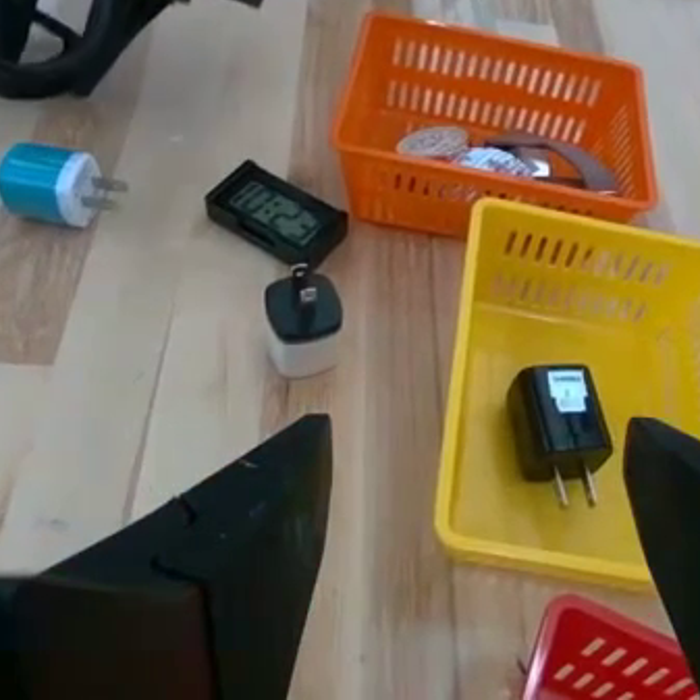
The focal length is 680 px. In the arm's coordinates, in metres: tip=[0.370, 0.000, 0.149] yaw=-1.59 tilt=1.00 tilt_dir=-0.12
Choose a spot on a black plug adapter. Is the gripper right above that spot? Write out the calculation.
Black plug adapter: at (559, 420)
Spot straight below the gripper: (378, 647)
Offset right in the picture ≈ 0.065 m
Offset up in the picture ≈ 0.076 m
Picture right, in the arm's axes = (cos(yaw), sin(yaw)) = (cos(-1.59), sin(-1.59)) = (-0.019, -1.000)
Picture up, in the arm's axes = (-sin(yaw), cos(yaw)) = (1.000, -0.019)
Move = offset right × picture right + offset up × picture up = 0.065 × (-0.019, -1.000) + 0.076 × (1.000, -0.019) = (0.075, -0.066) m
Goal = tip + move = (0.370, 0.000) + (0.075, -0.066) = (0.445, -0.066) m
Distance to move = √(0.075² + (-0.066)²) = 0.100 m
Lined up (within 0.02 m)? 0.100 ≥ 0.02, so no
